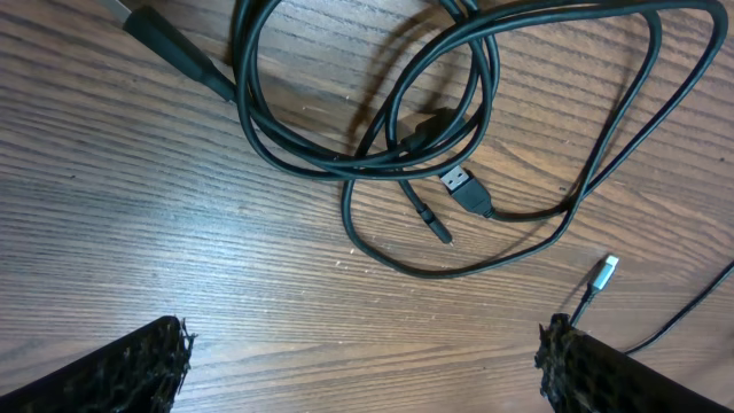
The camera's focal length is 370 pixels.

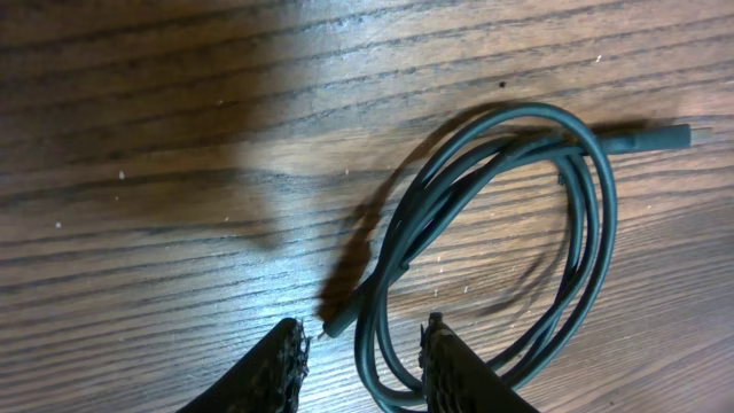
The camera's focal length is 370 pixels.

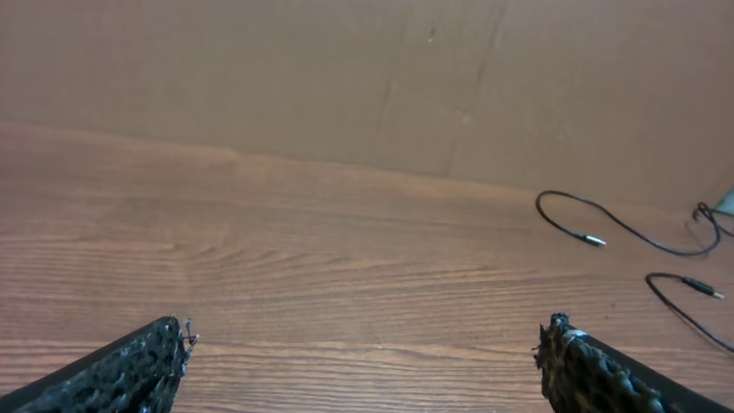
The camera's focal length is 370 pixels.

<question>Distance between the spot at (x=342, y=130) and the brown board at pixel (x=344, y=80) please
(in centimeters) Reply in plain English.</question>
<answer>8.0 cm or so.</answer>
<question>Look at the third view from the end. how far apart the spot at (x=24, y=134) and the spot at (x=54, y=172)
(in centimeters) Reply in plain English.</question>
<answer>1.6 cm or so.</answer>
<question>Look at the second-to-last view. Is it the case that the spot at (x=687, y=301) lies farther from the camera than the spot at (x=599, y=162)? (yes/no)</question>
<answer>Yes</answer>
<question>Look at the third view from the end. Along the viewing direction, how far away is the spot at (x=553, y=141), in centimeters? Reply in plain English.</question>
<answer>Depth: 21.0 cm.</answer>
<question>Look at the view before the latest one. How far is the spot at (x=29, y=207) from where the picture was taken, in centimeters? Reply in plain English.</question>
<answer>8.4 cm.</answer>
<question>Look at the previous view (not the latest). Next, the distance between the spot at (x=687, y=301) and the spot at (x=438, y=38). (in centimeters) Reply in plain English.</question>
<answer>approx 20.9 cm</answer>
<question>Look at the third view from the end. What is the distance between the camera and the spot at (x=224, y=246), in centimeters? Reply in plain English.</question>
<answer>Looks like 18.4 cm.</answer>
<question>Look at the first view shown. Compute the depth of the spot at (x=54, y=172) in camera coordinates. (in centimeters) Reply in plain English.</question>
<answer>About 14.2 cm from the camera.</answer>
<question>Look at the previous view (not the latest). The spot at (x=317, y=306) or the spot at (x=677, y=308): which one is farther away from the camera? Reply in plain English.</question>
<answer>It's the spot at (x=677, y=308).</answer>
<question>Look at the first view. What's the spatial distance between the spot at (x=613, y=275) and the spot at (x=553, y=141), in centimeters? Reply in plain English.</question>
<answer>Roughly 17.6 cm.</answer>
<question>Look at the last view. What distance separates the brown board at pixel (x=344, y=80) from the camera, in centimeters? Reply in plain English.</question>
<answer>Roughly 57.9 cm from the viewpoint.</answer>
